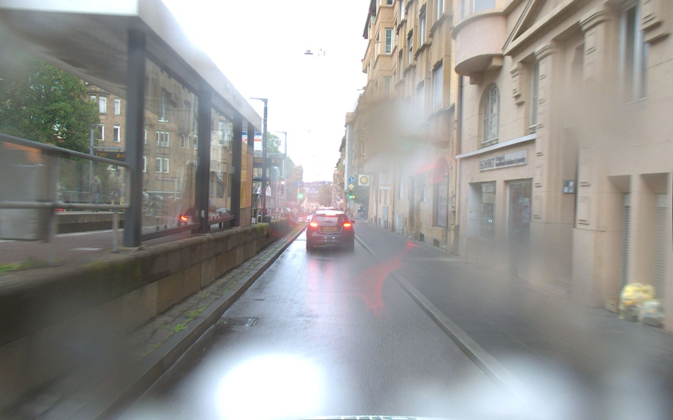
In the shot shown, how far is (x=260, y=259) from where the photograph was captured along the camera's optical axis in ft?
49.8

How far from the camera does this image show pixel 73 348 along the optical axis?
4.52 metres

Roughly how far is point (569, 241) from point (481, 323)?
13.9ft

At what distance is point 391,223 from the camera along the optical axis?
34851mm

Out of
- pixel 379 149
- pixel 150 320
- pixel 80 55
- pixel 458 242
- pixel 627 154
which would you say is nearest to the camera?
pixel 150 320

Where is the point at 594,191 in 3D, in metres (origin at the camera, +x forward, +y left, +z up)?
(8.94, -3.99, 0.23)

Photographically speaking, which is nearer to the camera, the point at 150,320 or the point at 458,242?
the point at 150,320

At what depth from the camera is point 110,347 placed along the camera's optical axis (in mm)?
5267

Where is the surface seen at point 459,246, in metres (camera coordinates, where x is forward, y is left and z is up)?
(18.50, -3.83, -1.25)

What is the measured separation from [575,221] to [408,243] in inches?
559

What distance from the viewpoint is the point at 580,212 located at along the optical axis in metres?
10.3

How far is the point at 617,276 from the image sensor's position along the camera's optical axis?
8837 millimetres

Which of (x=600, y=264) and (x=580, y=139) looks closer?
(x=600, y=264)

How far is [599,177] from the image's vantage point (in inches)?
350

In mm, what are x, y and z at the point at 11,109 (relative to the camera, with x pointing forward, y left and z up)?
(51027, 29817, 8324)

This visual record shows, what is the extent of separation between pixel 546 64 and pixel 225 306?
7518 mm

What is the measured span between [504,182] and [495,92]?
2.87 m

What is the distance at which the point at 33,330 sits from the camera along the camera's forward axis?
3718 mm

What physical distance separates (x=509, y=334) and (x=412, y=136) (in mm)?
21708

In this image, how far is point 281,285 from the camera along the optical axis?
11290 millimetres

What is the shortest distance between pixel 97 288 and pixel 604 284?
24.2ft

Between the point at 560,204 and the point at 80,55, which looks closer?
the point at 80,55

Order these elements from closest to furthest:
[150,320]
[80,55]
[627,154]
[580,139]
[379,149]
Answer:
[150,320] → [80,55] → [627,154] → [580,139] → [379,149]
